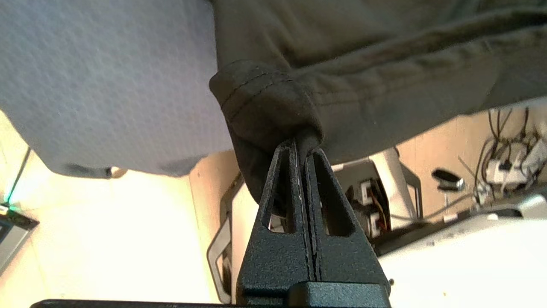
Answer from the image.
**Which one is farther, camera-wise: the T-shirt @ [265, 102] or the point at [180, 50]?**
The point at [180, 50]

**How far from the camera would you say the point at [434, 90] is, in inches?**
About 7.7in

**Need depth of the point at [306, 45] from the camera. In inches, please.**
About 7.1in

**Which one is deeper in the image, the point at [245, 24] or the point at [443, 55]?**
The point at [443, 55]

